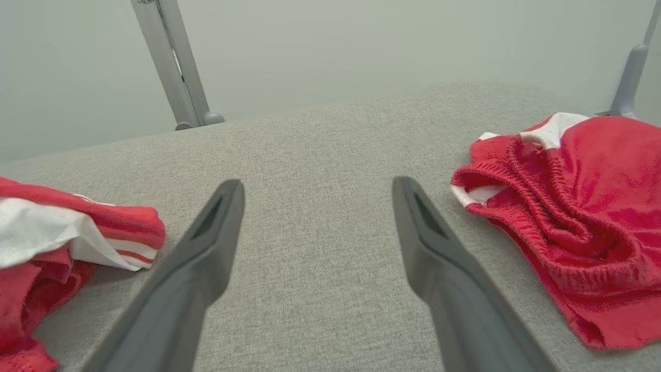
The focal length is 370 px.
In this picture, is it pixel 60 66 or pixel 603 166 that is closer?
pixel 603 166

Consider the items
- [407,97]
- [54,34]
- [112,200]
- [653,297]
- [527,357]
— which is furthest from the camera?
[54,34]

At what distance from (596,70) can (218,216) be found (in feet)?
3.268

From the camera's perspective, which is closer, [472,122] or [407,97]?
[472,122]

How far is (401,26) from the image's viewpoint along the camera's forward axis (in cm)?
69.9

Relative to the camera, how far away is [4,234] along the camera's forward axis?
164 mm

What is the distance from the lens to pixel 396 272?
0.231 metres

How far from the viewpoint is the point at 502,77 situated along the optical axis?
0.802m

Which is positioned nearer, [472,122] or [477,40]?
[472,122]

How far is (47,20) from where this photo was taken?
1.859ft

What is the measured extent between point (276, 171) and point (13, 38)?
1.960 feet

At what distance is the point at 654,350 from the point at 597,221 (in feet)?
0.213

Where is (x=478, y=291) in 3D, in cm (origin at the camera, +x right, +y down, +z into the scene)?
(2.9, 2.0, 7.6)

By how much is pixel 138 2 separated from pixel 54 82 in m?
0.219

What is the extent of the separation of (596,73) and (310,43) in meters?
0.643

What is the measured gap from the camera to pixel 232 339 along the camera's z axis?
20.4 cm

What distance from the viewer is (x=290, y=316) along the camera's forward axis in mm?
212

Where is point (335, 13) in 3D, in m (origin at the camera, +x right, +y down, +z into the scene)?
(0.009, -0.314, 0.662)

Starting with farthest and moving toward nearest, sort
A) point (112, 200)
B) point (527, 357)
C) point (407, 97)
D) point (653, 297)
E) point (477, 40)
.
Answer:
point (477, 40)
point (407, 97)
point (112, 200)
point (653, 297)
point (527, 357)

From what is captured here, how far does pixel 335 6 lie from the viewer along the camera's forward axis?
655mm

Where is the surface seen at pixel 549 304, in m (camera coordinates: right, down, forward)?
(0.117, 0.063, 0.210)

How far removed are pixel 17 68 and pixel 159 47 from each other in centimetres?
25.3

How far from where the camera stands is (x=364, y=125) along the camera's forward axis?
38.6 cm
